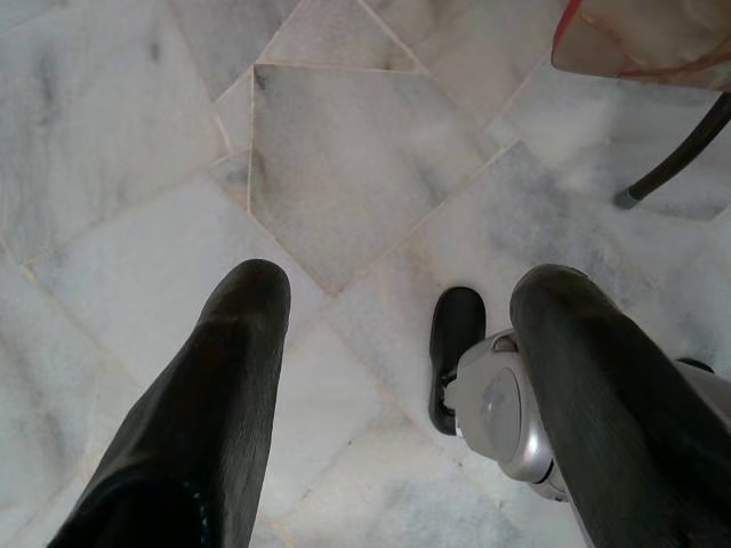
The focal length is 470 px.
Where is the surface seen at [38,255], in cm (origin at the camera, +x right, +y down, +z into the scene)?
(-48.4, -2.1, 68.3)

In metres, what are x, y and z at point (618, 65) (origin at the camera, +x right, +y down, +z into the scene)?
(0.198, -0.160, 0.363)

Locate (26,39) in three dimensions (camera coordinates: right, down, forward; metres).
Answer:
(-0.504, -0.341, 0.691)

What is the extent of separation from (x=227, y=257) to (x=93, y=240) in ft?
0.671

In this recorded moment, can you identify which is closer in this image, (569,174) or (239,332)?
(239,332)

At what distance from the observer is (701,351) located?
2.027 feet

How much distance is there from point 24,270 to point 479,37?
0.737m

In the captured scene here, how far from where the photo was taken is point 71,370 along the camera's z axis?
675 mm

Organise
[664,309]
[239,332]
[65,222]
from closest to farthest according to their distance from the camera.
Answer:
[239,332]
[664,309]
[65,222]

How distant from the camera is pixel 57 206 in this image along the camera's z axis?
0.682 m

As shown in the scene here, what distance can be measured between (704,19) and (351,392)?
534 millimetres

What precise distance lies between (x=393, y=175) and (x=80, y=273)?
1.564 feet

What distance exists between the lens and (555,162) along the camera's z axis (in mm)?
632

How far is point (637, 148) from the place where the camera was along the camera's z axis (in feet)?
2.051

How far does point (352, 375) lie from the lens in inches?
25.32

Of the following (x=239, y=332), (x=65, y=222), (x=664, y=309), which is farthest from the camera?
(x=65, y=222)

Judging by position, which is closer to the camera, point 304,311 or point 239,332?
point 239,332

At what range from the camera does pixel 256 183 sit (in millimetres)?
658

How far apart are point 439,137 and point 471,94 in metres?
0.074

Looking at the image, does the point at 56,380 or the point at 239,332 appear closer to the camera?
the point at 239,332

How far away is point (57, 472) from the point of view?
67.6cm

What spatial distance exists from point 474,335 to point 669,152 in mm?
364

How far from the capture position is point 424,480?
63.4 cm
